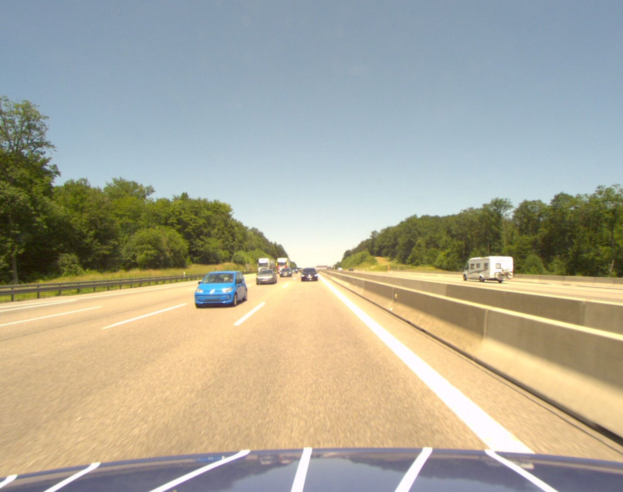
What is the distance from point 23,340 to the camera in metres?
8.67

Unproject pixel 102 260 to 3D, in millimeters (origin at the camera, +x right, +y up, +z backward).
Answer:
(-34739, -2564, -58073)

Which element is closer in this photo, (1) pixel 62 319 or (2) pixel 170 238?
(1) pixel 62 319

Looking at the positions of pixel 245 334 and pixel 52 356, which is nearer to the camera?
pixel 52 356

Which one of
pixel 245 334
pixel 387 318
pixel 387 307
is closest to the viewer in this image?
pixel 245 334

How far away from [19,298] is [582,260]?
294ft

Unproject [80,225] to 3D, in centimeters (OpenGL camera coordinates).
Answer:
(-3562, 294, -5422)

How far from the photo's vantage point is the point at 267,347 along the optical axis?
288 inches

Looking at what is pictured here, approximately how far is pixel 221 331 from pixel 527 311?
7174 mm

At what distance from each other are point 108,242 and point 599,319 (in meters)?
66.1

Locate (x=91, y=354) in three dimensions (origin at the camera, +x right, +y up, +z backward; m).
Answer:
(-4.55, -2.25, -7.10)

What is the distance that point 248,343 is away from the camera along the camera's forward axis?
765 centimetres

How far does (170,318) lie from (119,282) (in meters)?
23.2

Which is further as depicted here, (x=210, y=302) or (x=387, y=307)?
(x=210, y=302)

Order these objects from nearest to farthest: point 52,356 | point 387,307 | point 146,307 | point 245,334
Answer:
point 52,356
point 245,334
point 387,307
point 146,307

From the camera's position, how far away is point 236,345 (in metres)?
7.54

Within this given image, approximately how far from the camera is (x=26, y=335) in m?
9.51

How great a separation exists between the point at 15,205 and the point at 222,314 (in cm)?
4579

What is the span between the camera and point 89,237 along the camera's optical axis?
54678 millimetres

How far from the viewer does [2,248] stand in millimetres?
43163

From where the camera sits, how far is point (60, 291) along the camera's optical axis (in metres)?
24.4

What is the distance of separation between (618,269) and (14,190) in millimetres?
93482

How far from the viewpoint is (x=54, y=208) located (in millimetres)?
55053
